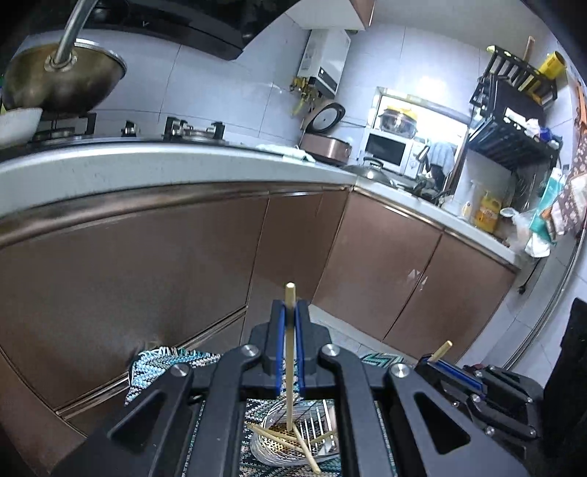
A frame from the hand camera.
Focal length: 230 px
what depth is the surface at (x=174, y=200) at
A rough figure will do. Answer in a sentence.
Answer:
I'd estimate 27 centimeters.
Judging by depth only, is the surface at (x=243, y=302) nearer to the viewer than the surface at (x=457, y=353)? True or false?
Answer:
True
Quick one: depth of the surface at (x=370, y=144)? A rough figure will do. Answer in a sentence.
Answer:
I'd say 132 centimeters.
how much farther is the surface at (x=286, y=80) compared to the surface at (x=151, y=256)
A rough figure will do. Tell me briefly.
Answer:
About 76 centimeters.
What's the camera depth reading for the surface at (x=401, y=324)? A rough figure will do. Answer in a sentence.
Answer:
I'd say 96 centimeters.
